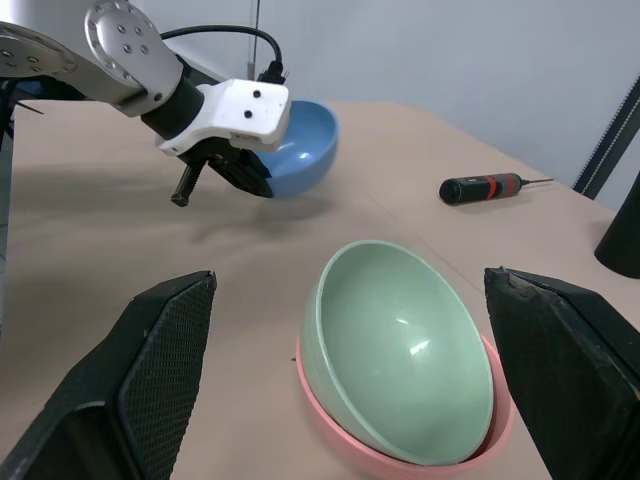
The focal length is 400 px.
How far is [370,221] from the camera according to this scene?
0.467 m

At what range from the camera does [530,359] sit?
0.254 ft

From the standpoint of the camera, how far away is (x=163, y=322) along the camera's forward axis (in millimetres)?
70

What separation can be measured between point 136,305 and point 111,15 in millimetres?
254

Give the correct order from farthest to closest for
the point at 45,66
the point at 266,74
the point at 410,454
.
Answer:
the point at 266,74, the point at 45,66, the point at 410,454

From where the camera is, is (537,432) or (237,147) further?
(237,147)

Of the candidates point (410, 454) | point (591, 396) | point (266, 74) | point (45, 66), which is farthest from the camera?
point (266, 74)

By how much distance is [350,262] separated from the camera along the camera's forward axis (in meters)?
0.251

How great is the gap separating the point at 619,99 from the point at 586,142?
0.303 ft

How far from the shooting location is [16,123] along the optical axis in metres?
0.505

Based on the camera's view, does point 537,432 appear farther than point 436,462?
No

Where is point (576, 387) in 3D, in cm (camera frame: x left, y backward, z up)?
(-4.3, -6.4, -2.4)

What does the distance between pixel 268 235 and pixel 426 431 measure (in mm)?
240

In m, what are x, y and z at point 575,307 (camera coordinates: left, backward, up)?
(-0.047, -0.070, -0.012)

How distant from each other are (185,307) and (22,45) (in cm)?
23.6

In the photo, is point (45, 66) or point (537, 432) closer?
point (537, 432)

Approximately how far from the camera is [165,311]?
0.073 meters

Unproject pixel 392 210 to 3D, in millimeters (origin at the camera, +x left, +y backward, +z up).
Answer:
(-99, -499, 38)

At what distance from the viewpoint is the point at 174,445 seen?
72 millimetres

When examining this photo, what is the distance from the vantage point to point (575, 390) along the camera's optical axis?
0.211 feet

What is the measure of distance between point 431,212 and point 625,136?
0.544m

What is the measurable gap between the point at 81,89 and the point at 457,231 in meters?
0.412

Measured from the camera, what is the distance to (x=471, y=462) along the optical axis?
18.6cm
